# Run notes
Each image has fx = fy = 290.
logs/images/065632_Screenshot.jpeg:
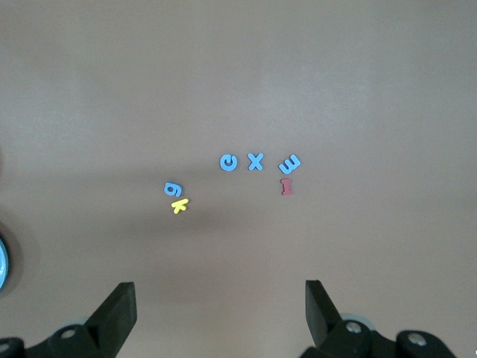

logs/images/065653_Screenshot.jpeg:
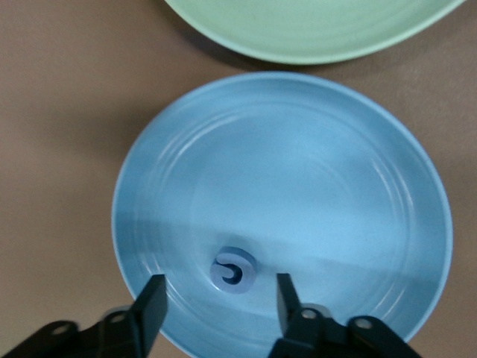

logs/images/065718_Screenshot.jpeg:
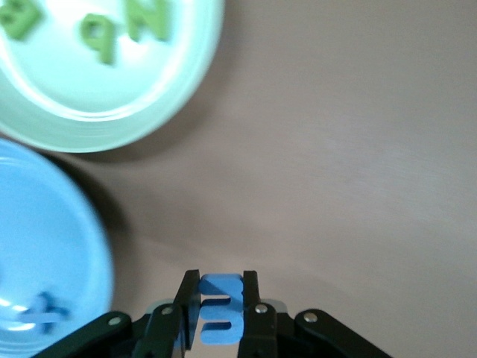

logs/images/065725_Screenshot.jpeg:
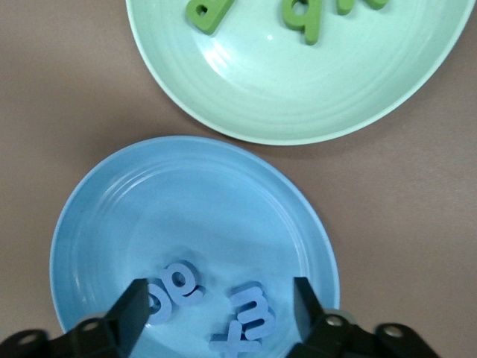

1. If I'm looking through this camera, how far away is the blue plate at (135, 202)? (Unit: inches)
around 8.5 inches
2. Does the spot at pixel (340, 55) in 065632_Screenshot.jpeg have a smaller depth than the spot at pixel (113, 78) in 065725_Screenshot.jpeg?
no
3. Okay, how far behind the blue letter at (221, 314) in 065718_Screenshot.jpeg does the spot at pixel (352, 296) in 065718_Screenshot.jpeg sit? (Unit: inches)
around 3.3 inches
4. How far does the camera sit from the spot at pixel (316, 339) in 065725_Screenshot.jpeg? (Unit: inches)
around 3.7 inches
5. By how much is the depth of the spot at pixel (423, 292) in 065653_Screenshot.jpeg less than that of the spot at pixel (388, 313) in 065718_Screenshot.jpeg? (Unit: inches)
2.4 inches
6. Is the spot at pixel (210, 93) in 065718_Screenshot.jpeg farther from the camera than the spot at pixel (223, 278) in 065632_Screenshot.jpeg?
no
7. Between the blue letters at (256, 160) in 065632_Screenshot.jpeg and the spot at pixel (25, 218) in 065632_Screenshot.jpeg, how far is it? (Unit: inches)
around 19.1 inches
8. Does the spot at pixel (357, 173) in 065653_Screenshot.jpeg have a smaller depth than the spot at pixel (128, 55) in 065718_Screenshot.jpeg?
yes
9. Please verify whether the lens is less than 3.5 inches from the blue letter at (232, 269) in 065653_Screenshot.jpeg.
no
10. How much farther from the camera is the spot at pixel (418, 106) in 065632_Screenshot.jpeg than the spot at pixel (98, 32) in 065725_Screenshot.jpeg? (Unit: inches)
12.1 inches
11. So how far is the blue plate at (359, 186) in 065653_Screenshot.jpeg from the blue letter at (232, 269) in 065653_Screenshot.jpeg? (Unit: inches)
around 3.9 inches
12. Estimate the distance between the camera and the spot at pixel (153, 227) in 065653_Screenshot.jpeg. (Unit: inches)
around 8.0 inches
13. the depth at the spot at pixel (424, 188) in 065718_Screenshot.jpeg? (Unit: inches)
around 8.5 inches
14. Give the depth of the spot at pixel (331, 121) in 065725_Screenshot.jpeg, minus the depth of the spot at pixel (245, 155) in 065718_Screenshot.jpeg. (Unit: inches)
-1.5 inches
